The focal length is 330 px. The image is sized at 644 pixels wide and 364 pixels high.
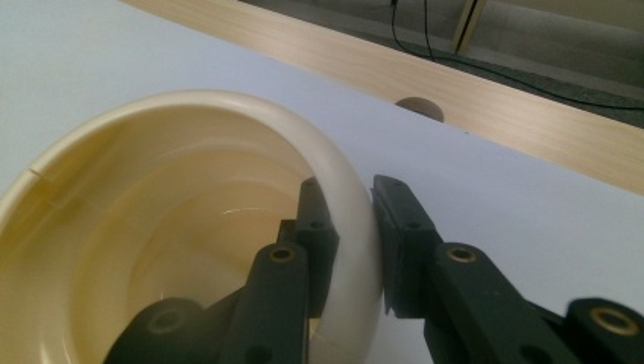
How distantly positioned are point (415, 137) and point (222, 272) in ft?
0.60

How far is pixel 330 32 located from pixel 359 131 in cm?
17.6

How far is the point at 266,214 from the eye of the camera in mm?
168

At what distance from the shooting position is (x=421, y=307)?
0.246 ft

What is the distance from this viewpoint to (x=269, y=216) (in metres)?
0.17

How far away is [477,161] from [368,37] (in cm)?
129.8

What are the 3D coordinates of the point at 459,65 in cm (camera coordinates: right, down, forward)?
(54.4, -45.8, 128.5)

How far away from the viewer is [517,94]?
1.070ft

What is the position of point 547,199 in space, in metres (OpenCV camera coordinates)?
(0.164, 0.012, 0.236)

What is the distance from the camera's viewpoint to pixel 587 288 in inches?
7.91

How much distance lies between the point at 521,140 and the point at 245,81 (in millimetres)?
258

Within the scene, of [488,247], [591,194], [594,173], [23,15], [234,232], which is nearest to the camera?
[234,232]

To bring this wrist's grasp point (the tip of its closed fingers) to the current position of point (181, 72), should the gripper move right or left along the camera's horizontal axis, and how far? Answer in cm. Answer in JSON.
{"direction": "left", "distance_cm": 14.5}

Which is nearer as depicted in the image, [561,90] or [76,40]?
[76,40]

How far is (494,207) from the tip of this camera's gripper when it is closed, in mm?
167

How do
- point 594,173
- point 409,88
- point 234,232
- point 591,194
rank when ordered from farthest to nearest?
point 409,88 > point 594,173 > point 591,194 > point 234,232

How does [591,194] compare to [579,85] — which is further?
[579,85]

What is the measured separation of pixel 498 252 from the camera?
21.5cm

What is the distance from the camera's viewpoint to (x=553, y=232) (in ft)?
0.73

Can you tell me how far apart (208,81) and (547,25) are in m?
1.64

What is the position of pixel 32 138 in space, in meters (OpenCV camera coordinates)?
(-0.244, -0.037, 0.277)

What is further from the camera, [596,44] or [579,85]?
[596,44]

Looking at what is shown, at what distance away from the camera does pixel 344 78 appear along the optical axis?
1.128ft

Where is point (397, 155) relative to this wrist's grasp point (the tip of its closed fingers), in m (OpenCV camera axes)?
(0.051, -0.030, 0.148)

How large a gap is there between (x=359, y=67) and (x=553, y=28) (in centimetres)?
150.1

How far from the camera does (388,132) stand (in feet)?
0.90

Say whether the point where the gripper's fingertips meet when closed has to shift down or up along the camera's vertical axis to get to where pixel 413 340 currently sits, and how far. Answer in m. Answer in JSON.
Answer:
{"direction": "down", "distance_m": 0.082}
